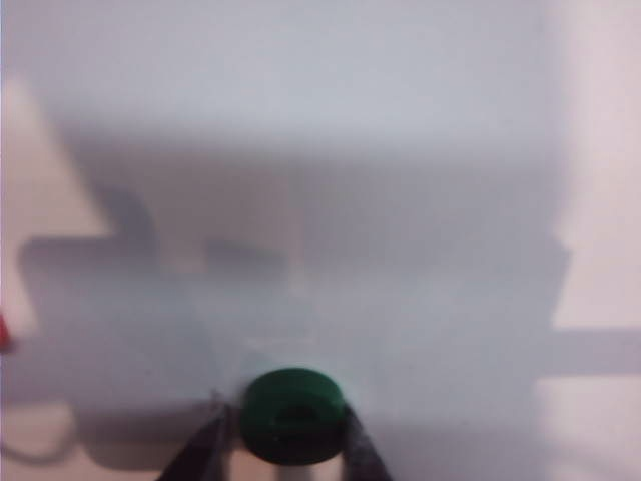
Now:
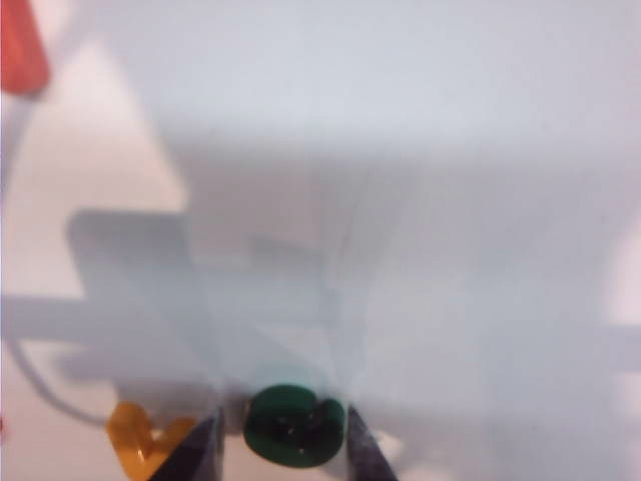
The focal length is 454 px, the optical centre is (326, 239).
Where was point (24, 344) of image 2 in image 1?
out of view
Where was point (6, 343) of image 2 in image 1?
out of view
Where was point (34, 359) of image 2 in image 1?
out of view
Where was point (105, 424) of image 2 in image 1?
out of view
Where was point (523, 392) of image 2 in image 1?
out of view
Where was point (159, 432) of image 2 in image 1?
out of view
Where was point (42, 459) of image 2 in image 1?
out of view
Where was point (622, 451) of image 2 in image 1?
out of view
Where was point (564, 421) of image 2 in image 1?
out of view
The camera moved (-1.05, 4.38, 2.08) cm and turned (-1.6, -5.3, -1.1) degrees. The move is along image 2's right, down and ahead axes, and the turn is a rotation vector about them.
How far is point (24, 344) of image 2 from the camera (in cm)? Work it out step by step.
Same point in image 1: out of view, so can't triangulate
Depth ≈ 10.3 cm
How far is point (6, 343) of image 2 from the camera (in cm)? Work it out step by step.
Same point in image 1: out of view, so can't triangulate
Depth ≈ 10.3 cm
